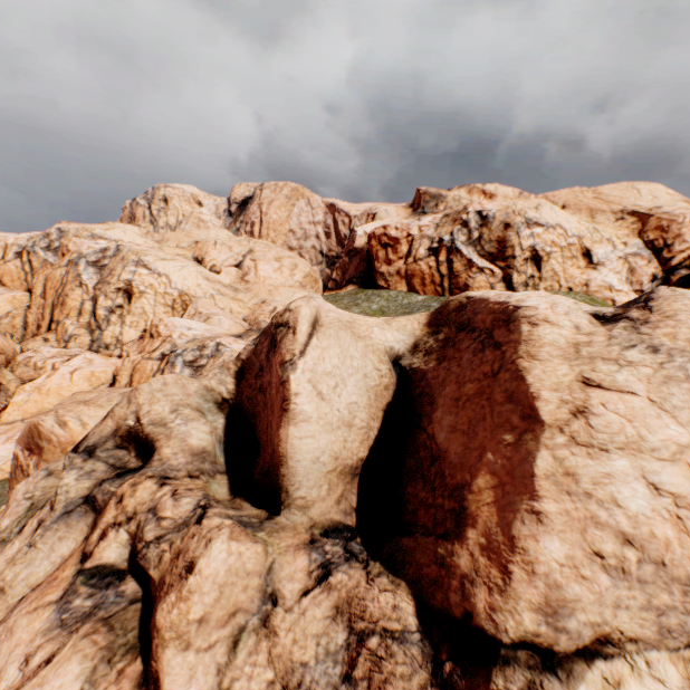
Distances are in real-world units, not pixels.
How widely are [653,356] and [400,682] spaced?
2.85 m

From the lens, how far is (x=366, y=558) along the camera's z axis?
11.0ft

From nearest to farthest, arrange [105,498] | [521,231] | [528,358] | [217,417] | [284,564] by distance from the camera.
[528,358] → [284,564] → [105,498] → [217,417] → [521,231]

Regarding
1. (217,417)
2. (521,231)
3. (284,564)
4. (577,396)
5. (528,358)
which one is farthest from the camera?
(521,231)

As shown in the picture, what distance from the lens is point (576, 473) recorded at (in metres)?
2.31

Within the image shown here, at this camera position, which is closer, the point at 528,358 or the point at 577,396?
the point at 577,396

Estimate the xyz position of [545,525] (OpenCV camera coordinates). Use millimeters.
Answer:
(1264, 1136, 2227)

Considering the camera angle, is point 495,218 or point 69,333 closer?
point 69,333

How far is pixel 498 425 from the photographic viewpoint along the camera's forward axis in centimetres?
292

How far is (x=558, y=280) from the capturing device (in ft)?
175

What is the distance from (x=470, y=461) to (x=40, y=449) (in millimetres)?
9076

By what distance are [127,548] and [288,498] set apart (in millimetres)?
1847

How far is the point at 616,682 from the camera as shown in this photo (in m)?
1.78

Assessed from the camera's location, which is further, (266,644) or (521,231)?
(521,231)

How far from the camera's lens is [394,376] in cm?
510

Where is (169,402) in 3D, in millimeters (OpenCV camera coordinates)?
(-2636, 864, 5382)

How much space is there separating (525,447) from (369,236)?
65.8m

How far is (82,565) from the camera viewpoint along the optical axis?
384 centimetres

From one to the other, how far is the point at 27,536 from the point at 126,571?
7.32ft

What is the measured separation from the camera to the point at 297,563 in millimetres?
3255

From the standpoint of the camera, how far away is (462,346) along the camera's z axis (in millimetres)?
4353

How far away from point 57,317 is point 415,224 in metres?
51.6

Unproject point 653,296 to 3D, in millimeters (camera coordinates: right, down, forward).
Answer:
(2740, -430, 3145)
